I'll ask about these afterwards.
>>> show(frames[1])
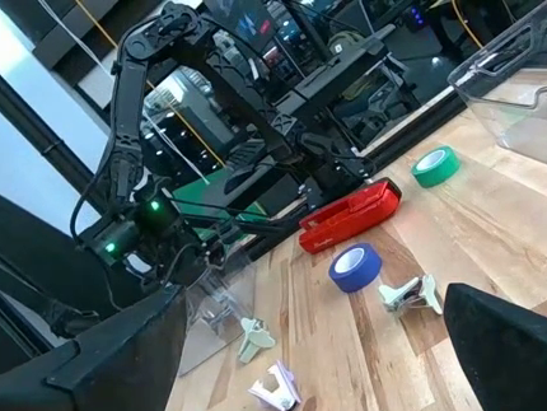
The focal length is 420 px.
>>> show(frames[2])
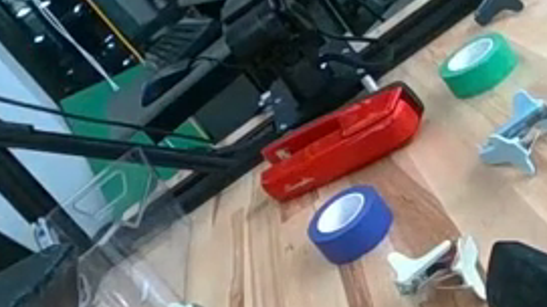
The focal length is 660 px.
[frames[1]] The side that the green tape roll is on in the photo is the right.
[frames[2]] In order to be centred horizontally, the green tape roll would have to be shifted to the left.
